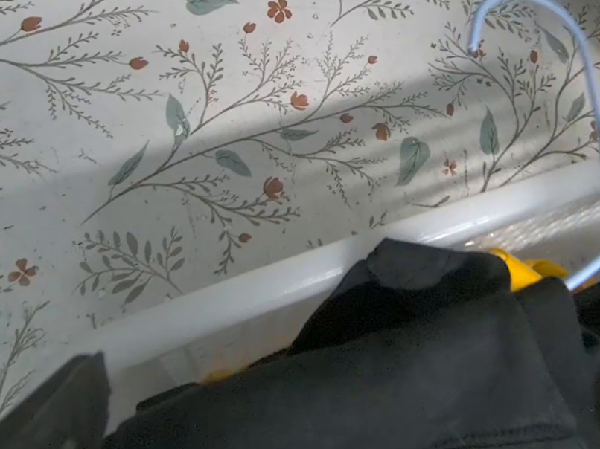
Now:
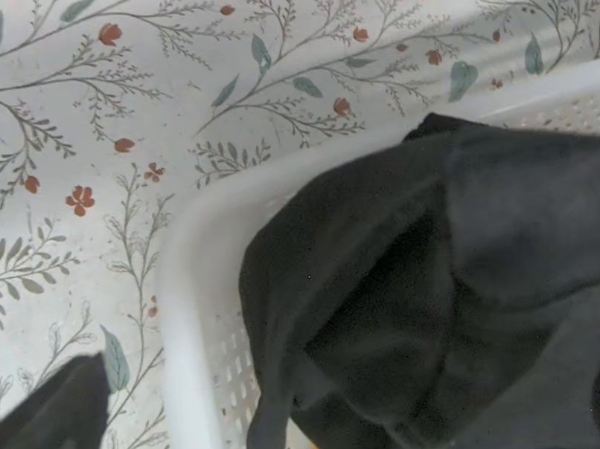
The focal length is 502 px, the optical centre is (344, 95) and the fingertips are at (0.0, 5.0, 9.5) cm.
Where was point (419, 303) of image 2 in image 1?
out of view
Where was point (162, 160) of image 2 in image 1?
[36, 255]
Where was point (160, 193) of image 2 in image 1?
[29, 301]
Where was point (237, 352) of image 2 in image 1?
out of view
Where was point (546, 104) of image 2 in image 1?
[520, 217]
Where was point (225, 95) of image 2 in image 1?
[128, 171]
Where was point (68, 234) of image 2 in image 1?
out of view
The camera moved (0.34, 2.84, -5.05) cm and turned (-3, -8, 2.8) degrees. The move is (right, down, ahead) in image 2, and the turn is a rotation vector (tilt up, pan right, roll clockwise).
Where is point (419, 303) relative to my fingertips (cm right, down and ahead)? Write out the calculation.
Same point in image 1: out of view, so can't triangulate
Estimated depth ≈ 14.0 cm
Right of the camera ≈ 2.1 cm
Down from the camera ≈ 5.4 cm
From the fingertips = (right, down, depth) − fingertips = (2.1, 5.4, 14.0) − (0.0, 5.0, 9.5) = (2.1, 0.4, 4.5) cm
Between the fingers? no
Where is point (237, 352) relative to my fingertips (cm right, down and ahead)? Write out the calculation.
Same point in image 1: out of view, so can't triangulate
Estimated depth ≈ 23.3 cm
Right of the camera ≈ -5.0 cm
Down from the camera ≈ 11.2 cm
From the fingertips = (right, down, depth) − fingertips = (-5.0, 11.2, 23.3) − (0.0, 5.0, 9.5) = (-5.0, 6.2, 13.8) cm
Between the fingers? no
